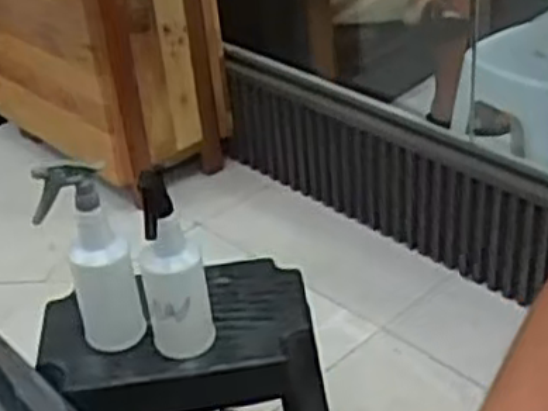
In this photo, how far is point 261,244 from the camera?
2.262 m

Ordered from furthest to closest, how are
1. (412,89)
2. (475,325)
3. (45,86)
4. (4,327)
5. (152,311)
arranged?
(412,89), (45,86), (4,327), (475,325), (152,311)

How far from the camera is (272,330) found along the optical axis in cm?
138.2

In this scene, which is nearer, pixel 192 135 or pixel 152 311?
pixel 152 311

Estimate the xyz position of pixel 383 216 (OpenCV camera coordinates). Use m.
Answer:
(0.259, 0.025, 2.211)

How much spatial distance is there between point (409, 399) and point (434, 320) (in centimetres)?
25.5

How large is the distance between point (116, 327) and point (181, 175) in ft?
3.866

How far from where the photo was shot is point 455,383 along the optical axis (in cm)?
184.0

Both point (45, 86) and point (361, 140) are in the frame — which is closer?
point (361, 140)

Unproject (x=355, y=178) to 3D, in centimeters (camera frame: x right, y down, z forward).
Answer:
(19.4, -6.5, 222.8)

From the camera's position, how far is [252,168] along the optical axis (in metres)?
2.588

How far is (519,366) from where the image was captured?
361 mm

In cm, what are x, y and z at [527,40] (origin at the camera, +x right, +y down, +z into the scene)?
(54.7, -35.8, 199.1)

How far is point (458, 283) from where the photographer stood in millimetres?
2090

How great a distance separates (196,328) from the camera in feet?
4.458

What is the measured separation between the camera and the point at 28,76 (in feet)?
8.043

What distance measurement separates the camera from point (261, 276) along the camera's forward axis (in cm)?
148.6

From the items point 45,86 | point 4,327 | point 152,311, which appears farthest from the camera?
point 45,86

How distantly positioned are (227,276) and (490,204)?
671mm

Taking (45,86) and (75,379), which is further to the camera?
(45,86)

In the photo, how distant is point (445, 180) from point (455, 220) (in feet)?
0.319

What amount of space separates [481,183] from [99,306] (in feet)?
2.928

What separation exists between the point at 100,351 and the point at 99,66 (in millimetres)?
1067
